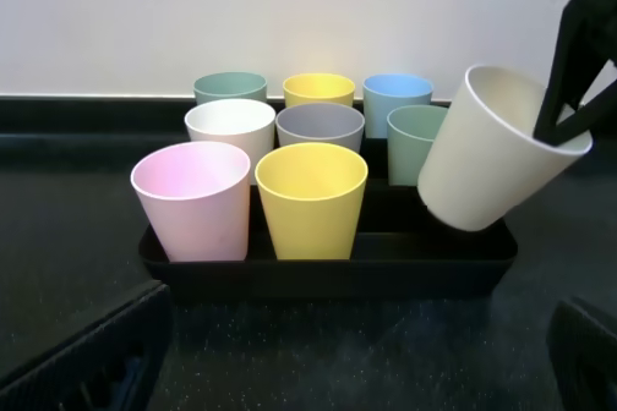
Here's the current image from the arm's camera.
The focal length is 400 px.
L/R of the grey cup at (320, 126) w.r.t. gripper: Left.
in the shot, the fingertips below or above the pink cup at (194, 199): Below.
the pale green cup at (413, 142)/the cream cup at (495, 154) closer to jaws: The cream cup.
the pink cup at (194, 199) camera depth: 22.7 cm.
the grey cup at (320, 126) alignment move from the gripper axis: 3.6 cm to the left and 3.4 cm down.
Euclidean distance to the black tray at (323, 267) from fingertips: 16.2 cm.
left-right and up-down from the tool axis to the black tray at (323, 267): 2.0 cm to the left and 8.4 cm down.
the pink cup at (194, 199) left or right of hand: Left.
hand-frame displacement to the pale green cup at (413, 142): 4.2 cm to the right, 3.1 cm down and 22.9 cm forward.
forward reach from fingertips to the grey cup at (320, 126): 27.6 cm.
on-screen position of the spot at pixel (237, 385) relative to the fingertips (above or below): Below.
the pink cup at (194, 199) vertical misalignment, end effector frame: 3.1 cm down.
